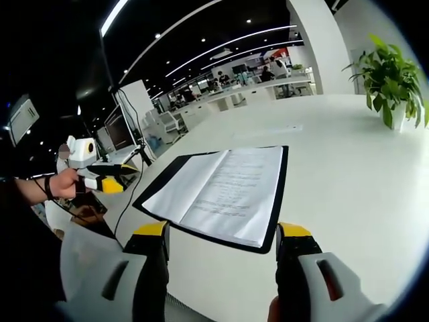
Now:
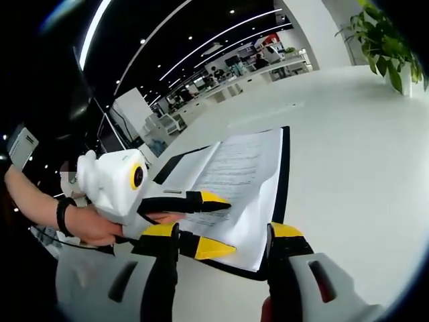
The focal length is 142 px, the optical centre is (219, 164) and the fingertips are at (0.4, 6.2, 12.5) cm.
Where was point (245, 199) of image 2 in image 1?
[251, 197]
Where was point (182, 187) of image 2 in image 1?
[195, 183]
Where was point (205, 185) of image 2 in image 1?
[217, 183]
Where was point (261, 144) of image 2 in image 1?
[264, 157]
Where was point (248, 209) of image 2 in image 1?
[254, 204]
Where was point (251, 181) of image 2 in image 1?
[256, 184]
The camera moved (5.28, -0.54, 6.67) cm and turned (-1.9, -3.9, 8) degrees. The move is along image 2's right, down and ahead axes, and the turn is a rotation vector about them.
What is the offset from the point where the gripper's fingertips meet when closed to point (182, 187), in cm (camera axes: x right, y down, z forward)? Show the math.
Same point in image 1: (195, 183)
Lens distortion: small
With the camera's turn undone = (195, 183) rotated by (1.9, 3.9, -8) degrees = (207, 181)
Shift in x = 207 - 182 = 25 px
Pixels from centre = 207 - 219 = -12 px
Depth = (focal length × move right - pixels from centre × move ahead) / shift = (142 × 5.28 - (-12) × 6.67) / 25 = (749.76 - (-80.04)) / 25 = 829.8 / 25 = 33.2 cm
Right of the camera ≈ -9.0 cm
Down from the camera ≈ 5.6 cm
From the fingertips = (right, down, depth) - fingertips = (-9.0, 5.6, 33.2) - (0.4, 6.2, 12.5) = (-9.4, -0.6, 20.7) cm
Is that point where the fingertips would close? no
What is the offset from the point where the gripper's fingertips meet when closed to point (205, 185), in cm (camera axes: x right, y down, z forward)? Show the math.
Same point in image 1: (217, 183)
Lens distortion: small
With the camera's turn undone = (217, 183) rotated by (1.9, 3.9, -8) degrees = (229, 178)
Shift in x = 229 - 205 = 24 px
Pixels from centre = 229 - 219 = 10 px
Depth = (focal length × move right - pixels from centre × move ahead) / shift = (142 × 5.28 - 10 × 6.67) / 24 = (749.76 - 66.7) / 24 = 683.06 / 24 = 28.5 cm
Right of the camera = (x - centre x) × depth / focal length = (205 - 219) × 28.5 / 142 = -2.8 cm
Down from the camera = (y - centre y) × depth / focal length = (185 - 164) × 28.5 / 142 = 4.2 cm
From the fingertips = (right, down, depth) - fingertips = (-2.8, 4.2, 28.5) - (0.4, 6.2, 12.5) = (-3.2, -2.0, 16.0) cm
Is that point where the fingertips would close? no
